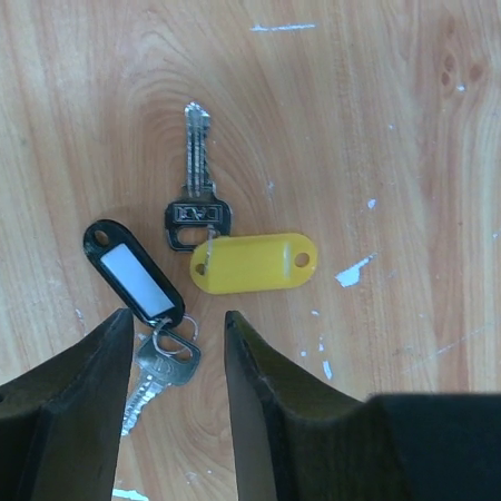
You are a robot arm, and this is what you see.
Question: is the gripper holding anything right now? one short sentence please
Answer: no, the gripper's fingers are open and nothing is held between them.

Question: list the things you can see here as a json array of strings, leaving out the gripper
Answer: ["key with black head", "yellow key tag", "black key tag with white label", "silver key", "metal ring", "wooden surface"]

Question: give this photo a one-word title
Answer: keys

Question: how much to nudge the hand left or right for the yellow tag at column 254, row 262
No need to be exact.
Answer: About 3 centimeters right, I think.

